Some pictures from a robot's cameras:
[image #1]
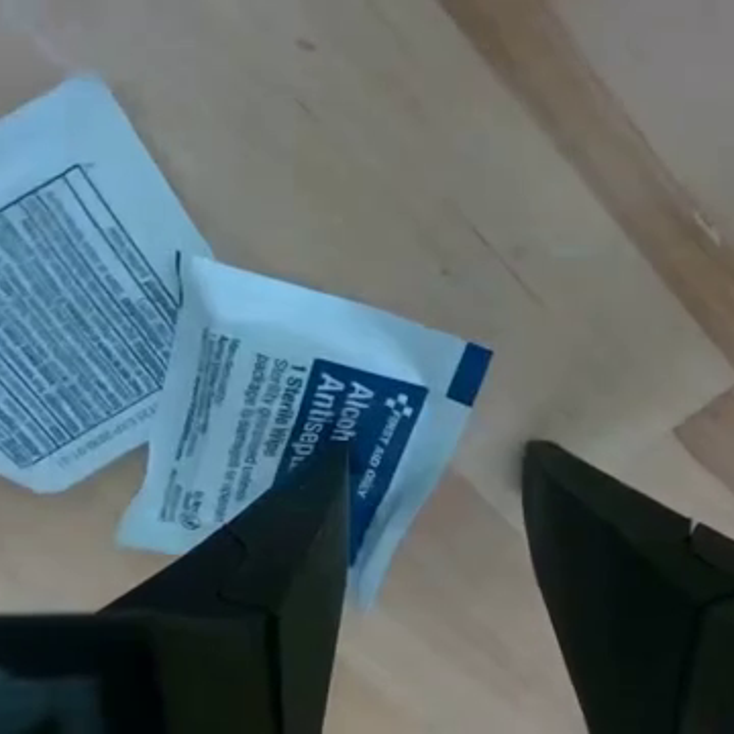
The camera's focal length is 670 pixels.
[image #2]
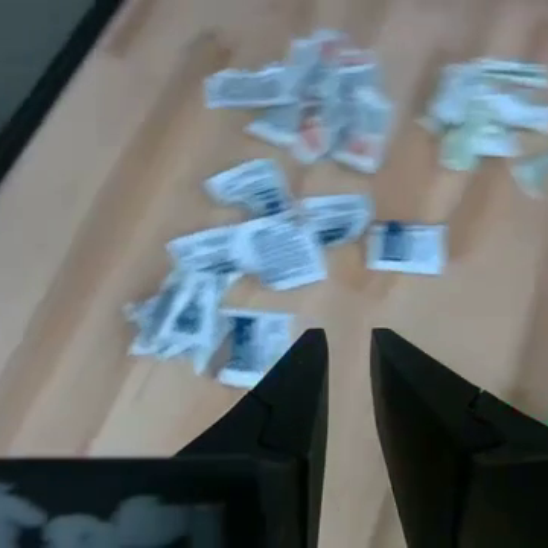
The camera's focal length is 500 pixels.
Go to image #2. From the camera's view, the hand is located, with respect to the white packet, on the left.
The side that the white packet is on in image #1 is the left.
